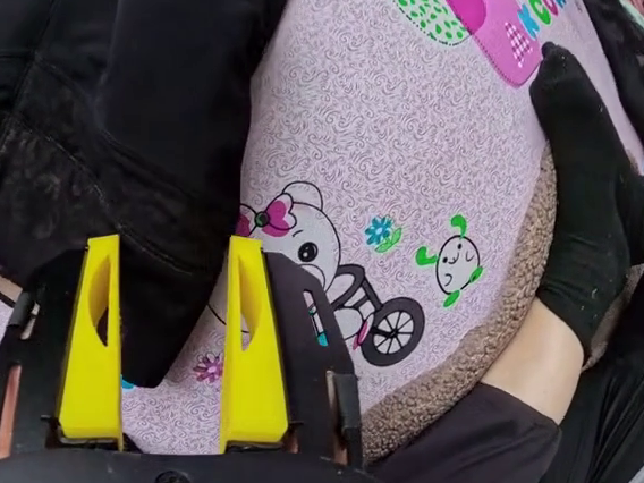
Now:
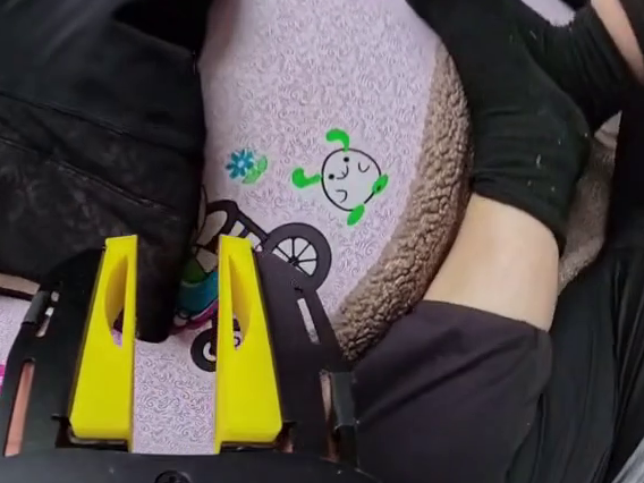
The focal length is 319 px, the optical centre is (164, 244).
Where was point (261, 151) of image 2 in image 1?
[399, 222]
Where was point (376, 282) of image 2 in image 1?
[462, 370]
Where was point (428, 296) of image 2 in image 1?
[483, 379]
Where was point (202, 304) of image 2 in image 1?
hidden
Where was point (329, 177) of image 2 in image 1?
[443, 260]
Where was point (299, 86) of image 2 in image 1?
[443, 164]
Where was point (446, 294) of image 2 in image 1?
[497, 381]
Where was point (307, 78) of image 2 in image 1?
[450, 158]
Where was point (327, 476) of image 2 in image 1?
on the gripper
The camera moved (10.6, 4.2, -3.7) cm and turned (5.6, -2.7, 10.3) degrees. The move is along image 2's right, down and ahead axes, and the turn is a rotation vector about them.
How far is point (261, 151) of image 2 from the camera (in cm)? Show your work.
Match in image 1: (399, 222)
Lens distortion: too large to triangulate
Depth by eye ≈ 23.0 cm
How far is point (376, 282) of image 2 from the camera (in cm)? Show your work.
Match in image 1: (462, 370)
Lens distortion: too large to triangulate
Depth by eye ≈ 18.2 cm
